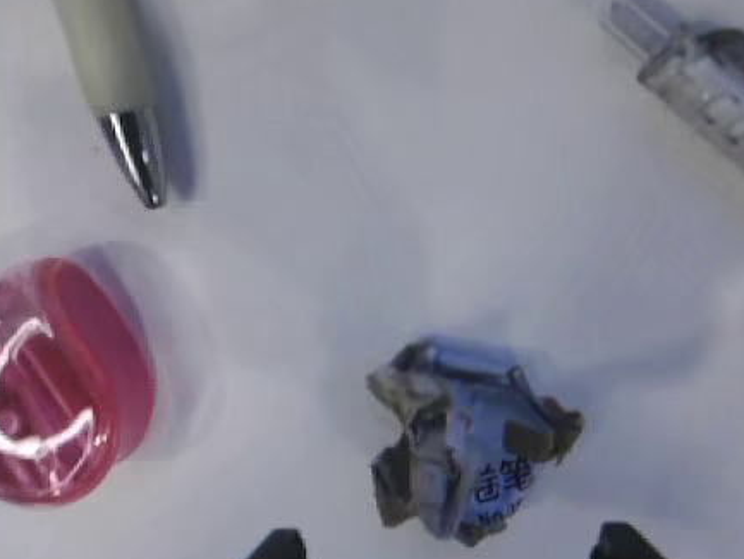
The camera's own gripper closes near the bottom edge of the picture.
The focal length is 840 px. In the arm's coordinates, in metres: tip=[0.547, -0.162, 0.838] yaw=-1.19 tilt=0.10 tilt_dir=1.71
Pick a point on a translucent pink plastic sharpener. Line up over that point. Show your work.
Translucent pink plastic sharpener: pixel (26, 398)
Where the gripper would land: (450, 482)
Error right in the image ≈ -0.077 m
Error up in the image ≈ 0.008 m
Image right, in the arm's axes = (cos(yaw), sin(yaw)) = (cos(-1.19), sin(-1.19)) = (0.372, -0.928)
Image up, in the arm's axes = (-sin(yaw), cos(yaw)) = (0.928, 0.372)
Move = error right × image right + error up × image up = -0.077 × (0.372, -0.928) + 0.008 × (0.928, 0.372) = (-0.021, 0.074) m
Target = tip + move = (0.547, -0.162) + (-0.021, 0.074) = (0.526, -0.088) m
Distance to move = √((-0.021)² + 0.074²) = 0.077 m
Lined up before the move (within 0.02 m)? 0.077 ≥ 0.02, so no
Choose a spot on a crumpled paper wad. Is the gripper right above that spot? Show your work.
Crumpled paper wad: pixel (468, 441)
Where the gripper would land: (450, 482)
Error right in the image ≈ 0.003 m
Error up in the image ≈ 0.004 m
Image right, in the arm's axes = (cos(yaw), sin(yaw)) = (cos(-1.19), sin(-1.19)) = (0.372, -0.928)
Image up, in the arm's axes = (-sin(yaw), cos(yaw)) = (0.928, 0.372)
Move = error right × image right + error up × image up = 0.003 × (0.372, -0.928) + 0.004 × (0.928, 0.372) = (0.005, -0.001) m
Target = tip + move = (0.547, -0.162) + (0.005, -0.001) = (0.552, -0.163) m
Distance to move = √(0.005² + (-0.001)²) = 0.005 m
Lined up (within 0.02 m)? 0.005 < 0.02, so yes
